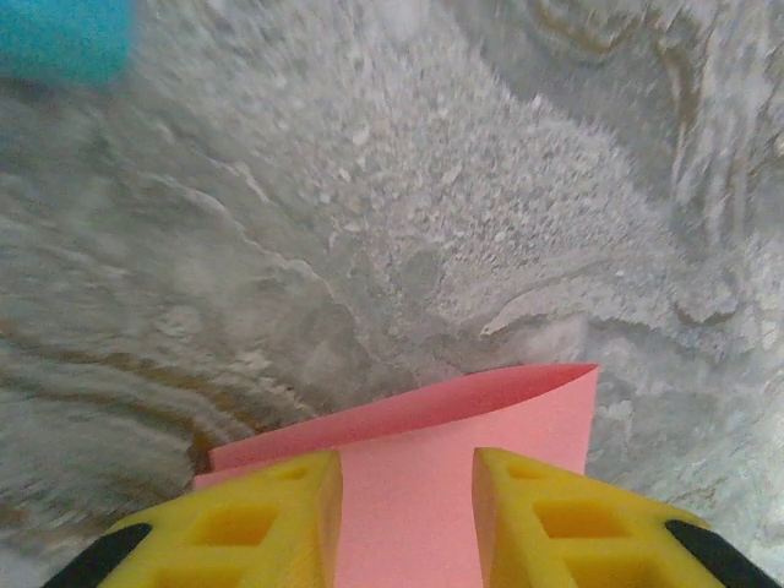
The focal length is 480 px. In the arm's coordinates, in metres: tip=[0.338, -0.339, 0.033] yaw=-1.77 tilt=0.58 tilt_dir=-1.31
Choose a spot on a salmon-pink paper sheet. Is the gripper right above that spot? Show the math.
Salmon-pink paper sheet: pixel (407, 446)
Spot straight below the gripper: (363, 436)
Gap right in the image: about 0.011 m
Gap up in the image: about -0.006 m
Image right, in the arm's axes = (cos(yaw), sin(yaw)) = (cos(-1.77), sin(-1.77)) = (-0.198, -0.980)
Image up, in the arm's axes = (-sin(yaw), cos(yaw)) = (0.980, -0.198)
Move = gap right * image right + gap up * image up = 0.011 * (-0.198, -0.980) + (-0.006) * (0.980, -0.198) = (-0.008, -0.010) m
Goal = tip + move = (0.338, -0.339) + (-0.008, -0.010) = (0.330, -0.349) m
Length of the move = sqrt((-0.008)^2 + (-0.010)^2) = 0.013 m
Lined up (within 0.02 m)? 0.013 < 0.02, so yes
